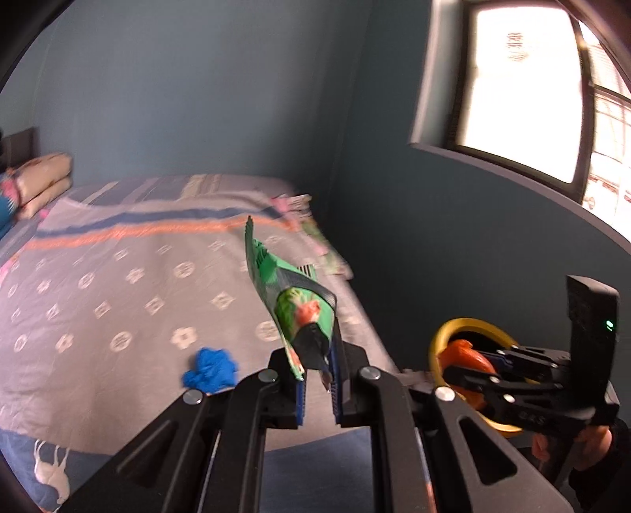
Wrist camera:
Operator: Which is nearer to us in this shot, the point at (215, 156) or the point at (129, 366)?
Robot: the point at (129, 366)
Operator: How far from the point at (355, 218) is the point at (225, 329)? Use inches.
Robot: ~43.5 in
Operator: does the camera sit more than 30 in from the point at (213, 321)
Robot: nope
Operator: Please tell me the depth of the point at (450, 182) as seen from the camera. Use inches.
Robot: ~26.8 in
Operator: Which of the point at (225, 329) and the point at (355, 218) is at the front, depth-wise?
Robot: the point at (225, 329)
